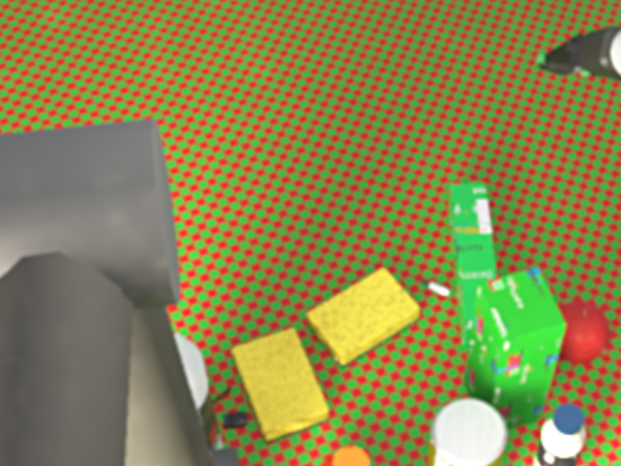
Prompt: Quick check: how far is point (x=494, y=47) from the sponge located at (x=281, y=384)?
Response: 59cm.

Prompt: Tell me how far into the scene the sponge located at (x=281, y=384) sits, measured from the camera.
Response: 126cm.

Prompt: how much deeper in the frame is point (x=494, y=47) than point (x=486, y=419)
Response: 45cm.

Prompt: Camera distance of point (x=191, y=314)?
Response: 135cm.

